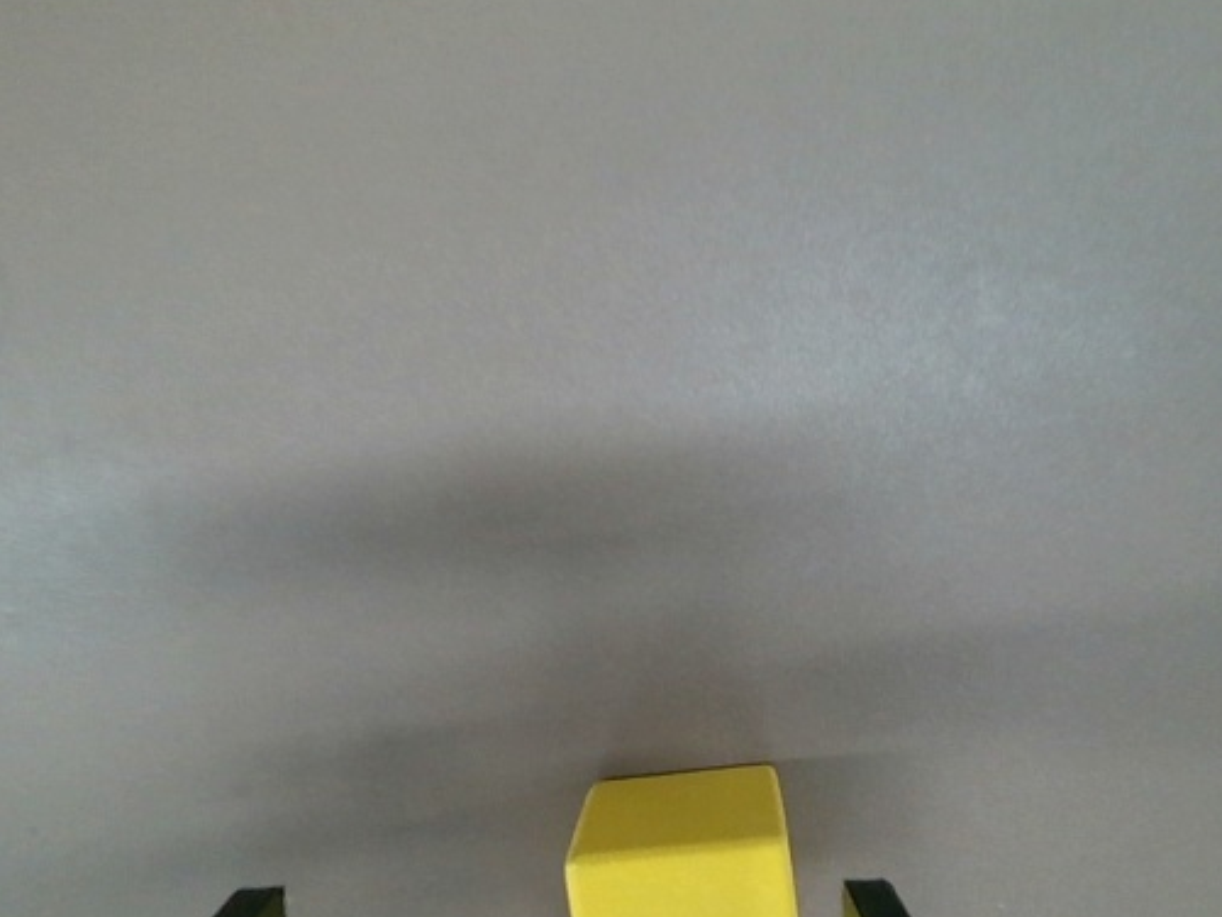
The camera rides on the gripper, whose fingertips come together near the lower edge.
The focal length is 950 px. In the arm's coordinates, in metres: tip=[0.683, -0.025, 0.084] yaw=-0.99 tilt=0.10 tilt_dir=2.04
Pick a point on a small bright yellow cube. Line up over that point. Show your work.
Small bright yellow cube: at (679, 857)
Going straight down, the gripper lands at: (617, 748)
Gap right in the picture ≈ 0.017 m
Gap up in the picture ≈ -0.010 m
Picture right, in the arm's axes = (cos(yaw), sin(yaw)) = (cos(-0.99), sin(-0.99)) = (0.549, -0.836)
Picture up, in the arm's axes = (-sin(yaw), cos(yaw)) = (0.836, 0.549)
Move = gap right * picture right + gap up * picture up = 0.017 * (0.549, -0.836) + (-0.010) * (0.836, 0.549) = (0.001, -0.020) m
Target = tip + move = (0.683, -0.025) + (0.001, -0.020) = (0.684, -0.045) m
Length of the move = sqrt(0.001^2 + (-0.020)^2) = 0.02002 m
Already lined up (within 0.02 m)? 0.02002 >= 0.02, so no
